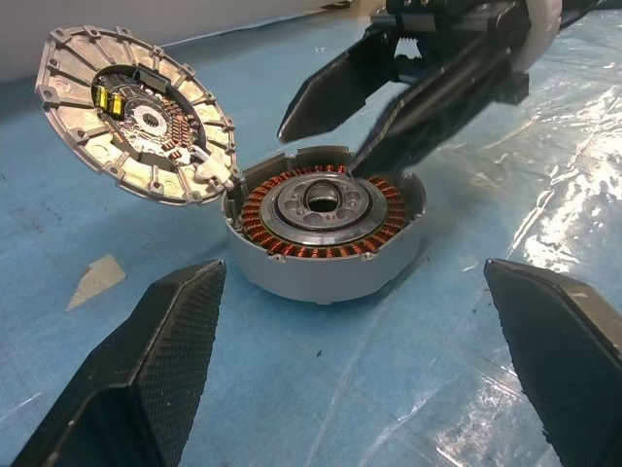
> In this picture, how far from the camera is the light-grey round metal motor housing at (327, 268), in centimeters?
14.7 cm
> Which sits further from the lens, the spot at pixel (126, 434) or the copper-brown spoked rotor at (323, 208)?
the copper-brown spoked rotor at (323, 208)
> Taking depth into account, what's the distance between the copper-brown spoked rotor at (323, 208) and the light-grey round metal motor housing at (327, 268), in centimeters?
4.4 cm
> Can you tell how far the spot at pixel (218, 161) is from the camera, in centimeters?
18.4 cm
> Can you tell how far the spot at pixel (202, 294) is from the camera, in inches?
3.4 in
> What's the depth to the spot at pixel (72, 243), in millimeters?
217 mm
